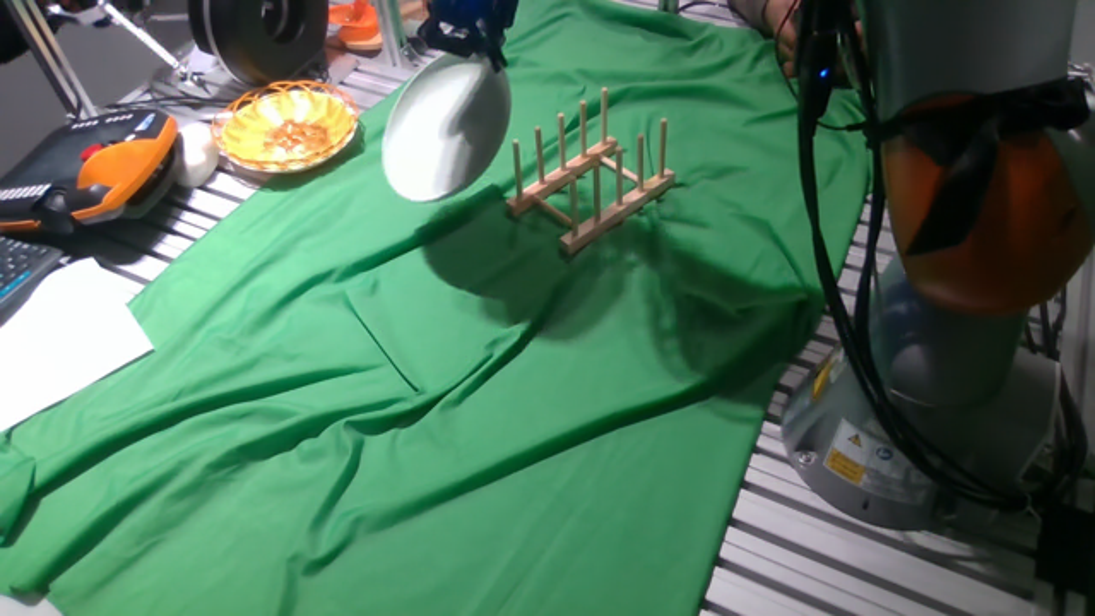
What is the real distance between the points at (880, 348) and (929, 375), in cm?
4.5
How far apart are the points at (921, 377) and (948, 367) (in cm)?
2.3
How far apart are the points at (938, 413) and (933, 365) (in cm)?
4.3
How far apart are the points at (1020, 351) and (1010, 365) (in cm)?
1.4
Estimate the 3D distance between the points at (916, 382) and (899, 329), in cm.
4.7
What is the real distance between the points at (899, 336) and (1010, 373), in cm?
9.1
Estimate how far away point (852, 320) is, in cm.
70.9
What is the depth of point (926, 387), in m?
0.657
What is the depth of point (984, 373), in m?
0.648
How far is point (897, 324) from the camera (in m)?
0.674
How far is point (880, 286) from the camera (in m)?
0.695
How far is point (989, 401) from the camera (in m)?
0.655
